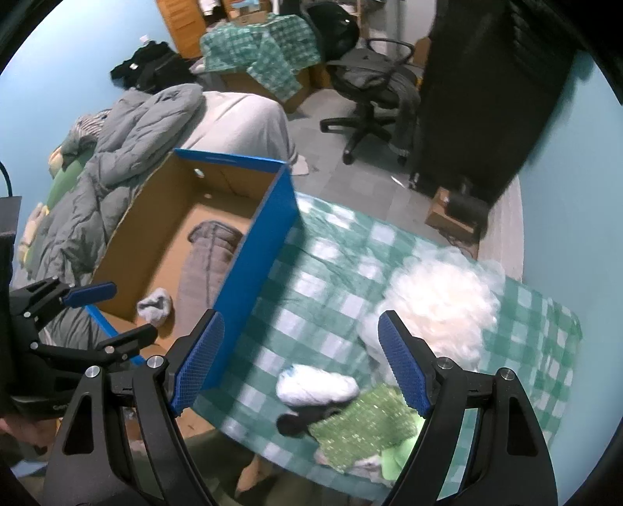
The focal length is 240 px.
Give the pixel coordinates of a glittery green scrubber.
(366, 424)
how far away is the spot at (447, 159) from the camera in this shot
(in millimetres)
882
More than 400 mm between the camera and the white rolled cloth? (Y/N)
N
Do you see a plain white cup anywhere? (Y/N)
N
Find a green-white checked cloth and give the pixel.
(312, 280)
